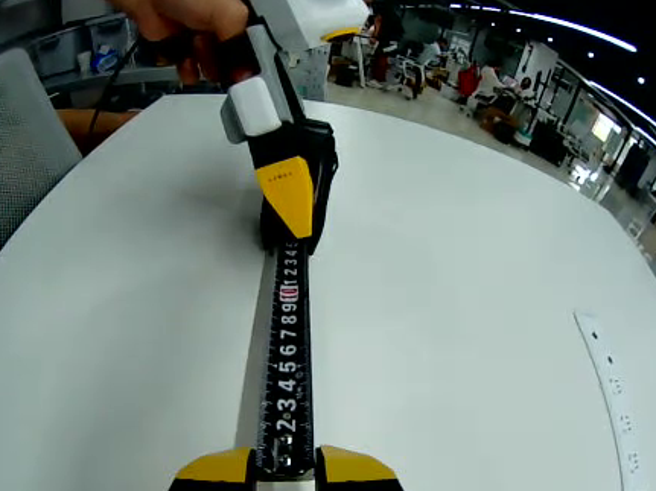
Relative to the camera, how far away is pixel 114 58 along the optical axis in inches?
35.20

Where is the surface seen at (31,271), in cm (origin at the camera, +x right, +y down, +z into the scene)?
(-23.3, 0.9, 17.4)

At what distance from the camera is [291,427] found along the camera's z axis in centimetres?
11.6

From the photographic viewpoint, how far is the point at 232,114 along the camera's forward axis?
19.0cm

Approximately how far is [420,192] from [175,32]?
29.6 cm

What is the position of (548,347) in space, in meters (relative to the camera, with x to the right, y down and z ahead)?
(0.200, 0.079, 0.226)

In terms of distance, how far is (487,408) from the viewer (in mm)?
173

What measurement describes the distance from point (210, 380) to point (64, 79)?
1516mm

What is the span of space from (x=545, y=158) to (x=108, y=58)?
5220 millimetres

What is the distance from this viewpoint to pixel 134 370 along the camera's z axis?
145mm

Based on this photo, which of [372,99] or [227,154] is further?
[372,99]

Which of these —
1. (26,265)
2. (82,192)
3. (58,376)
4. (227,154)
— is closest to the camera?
(58,376)

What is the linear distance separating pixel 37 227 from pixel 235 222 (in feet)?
0.651

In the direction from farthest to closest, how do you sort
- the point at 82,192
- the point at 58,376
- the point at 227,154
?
the point at 227,154, the point at 82,192, the point at 58,376

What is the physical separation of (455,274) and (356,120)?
34.7 cm

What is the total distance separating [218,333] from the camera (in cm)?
17.7

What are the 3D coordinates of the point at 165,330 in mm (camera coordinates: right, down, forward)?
(-97, 49, 169)

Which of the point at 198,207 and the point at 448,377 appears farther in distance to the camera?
the point at 198,207

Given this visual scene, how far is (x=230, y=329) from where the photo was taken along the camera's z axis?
181 millimetres

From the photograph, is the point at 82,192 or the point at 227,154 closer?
the point at 82,192

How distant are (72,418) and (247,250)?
0.168 metres

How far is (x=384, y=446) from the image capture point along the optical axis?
0.145m

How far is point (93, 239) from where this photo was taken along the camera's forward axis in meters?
0.213
